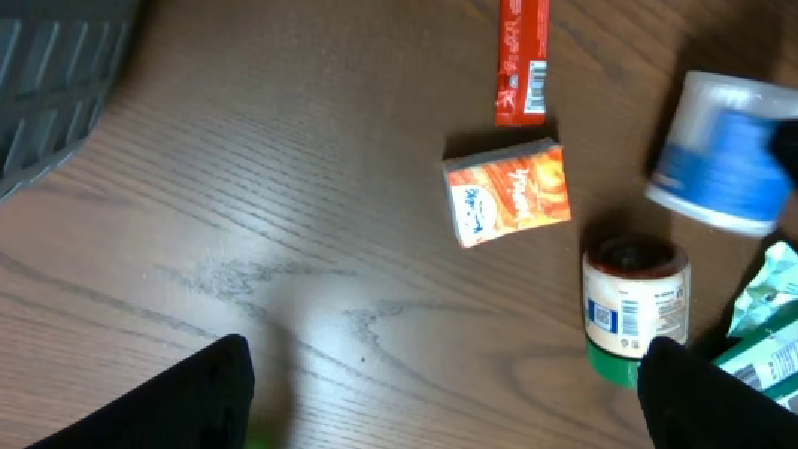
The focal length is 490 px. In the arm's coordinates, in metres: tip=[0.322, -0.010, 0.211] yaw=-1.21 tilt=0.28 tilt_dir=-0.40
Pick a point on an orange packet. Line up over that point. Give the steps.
Orange packet: at (506, 182)
Spot straight below the gripper: (373, 158)
Gap right in the image ≈ 0.078 m
Gap up in the image ≈ -0.011 m
Image right, in the arm's axes = (cos(yaw), sin(yaw)) = (cos(-1.21), sin(-1.21)) = (0.353, -0.936)
Image up, in the arm's axes = (-sin(yaw), cos(yaw)) = (0.936, 0.353)
Move = gap right × image right + gap up × image up = 0.078 × (0.353, -0.936) + (-0.011) × (0.936, 0.353) = (0.017, -0.077) m
Goal = tip + move = (0.322, -0.010) + (0.017, -0.077) = (0.339, -0.087) m
Distance to move = √(0.017² + (-0.077)²) = 0.079 m
Lined up before moving (within 0.02 m)? 0.079 ≥ 0.02, so no
